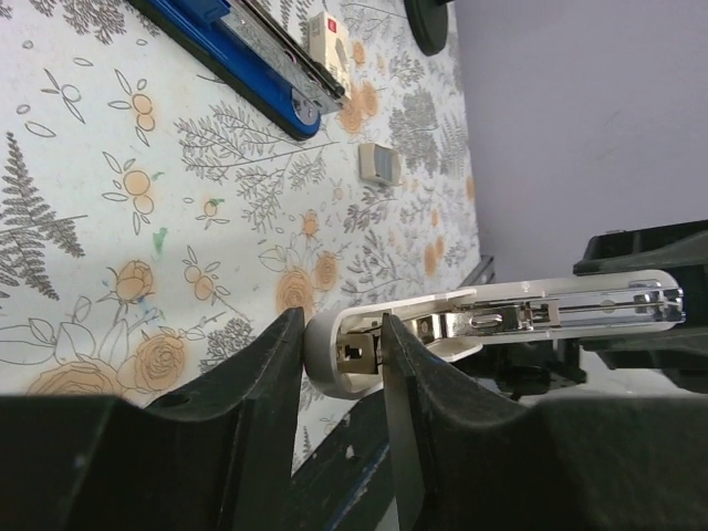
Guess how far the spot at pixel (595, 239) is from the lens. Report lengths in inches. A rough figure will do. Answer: The spot at pixel (595, 239) is at a depth of 10 inches.
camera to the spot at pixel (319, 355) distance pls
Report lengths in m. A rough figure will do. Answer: The spot at pixel (319, 355) is at a depth of 0.13 metres.
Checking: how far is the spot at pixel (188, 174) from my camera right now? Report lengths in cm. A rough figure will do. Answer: From where the picture was taken, the spot at pixel (188, 174) is about 22 centimetres away.
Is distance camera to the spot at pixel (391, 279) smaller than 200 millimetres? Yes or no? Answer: No.
